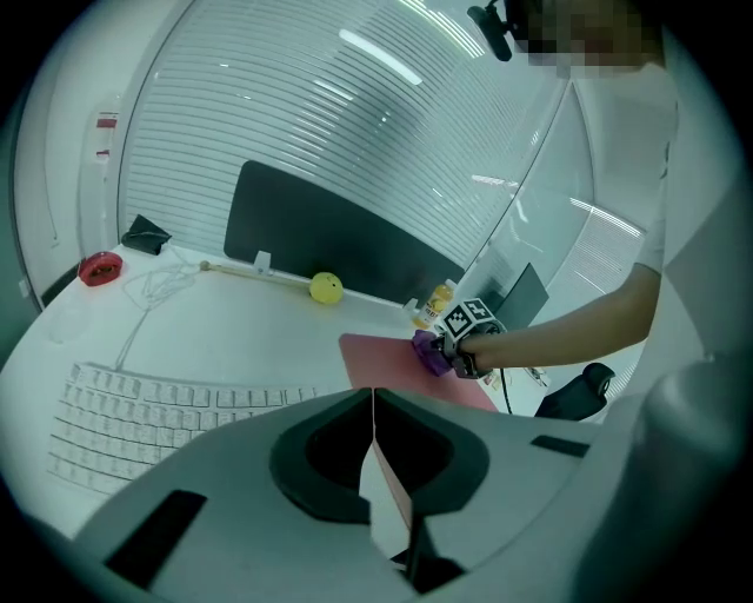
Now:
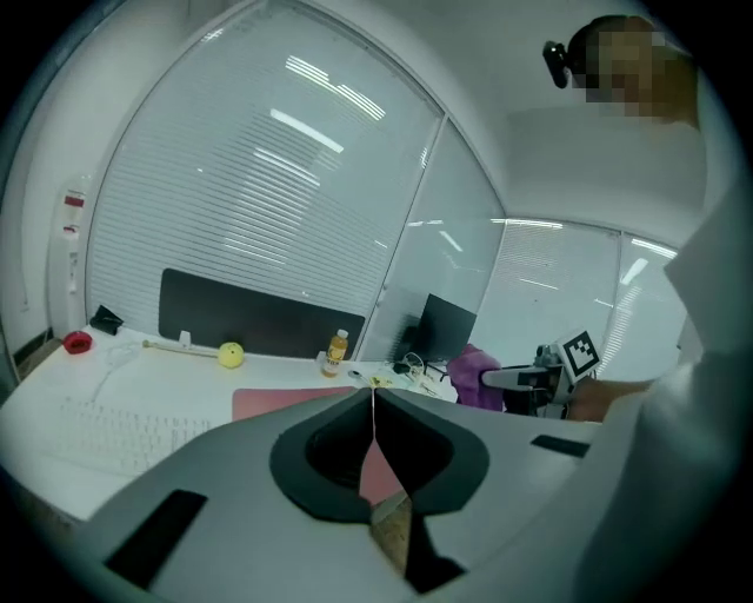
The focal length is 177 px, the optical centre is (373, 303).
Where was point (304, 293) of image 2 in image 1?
[416, 229]
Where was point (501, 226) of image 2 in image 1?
[587, 213]
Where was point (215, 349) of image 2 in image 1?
[306, 278]
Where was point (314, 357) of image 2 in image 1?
[404, 303]
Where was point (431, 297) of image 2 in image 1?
[528, 267]
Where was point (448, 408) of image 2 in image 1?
on the gripper
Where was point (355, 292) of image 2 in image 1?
[462, 240]
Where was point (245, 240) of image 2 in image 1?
[367, 146]
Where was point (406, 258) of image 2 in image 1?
[513, 217]
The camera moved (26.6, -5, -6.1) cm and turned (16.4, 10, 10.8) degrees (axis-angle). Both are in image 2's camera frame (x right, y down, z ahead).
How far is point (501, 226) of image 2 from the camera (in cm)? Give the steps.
Same point in image 1: (587, 213)
Lens distortion: too large to triangulate
Estimated depth ≈ 147.0 cm
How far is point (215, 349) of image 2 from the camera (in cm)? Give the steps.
Same point in image 1: (306, 278)
Lens distortion: too large to triangulate
Estimated depth ≈ 48.4 cm
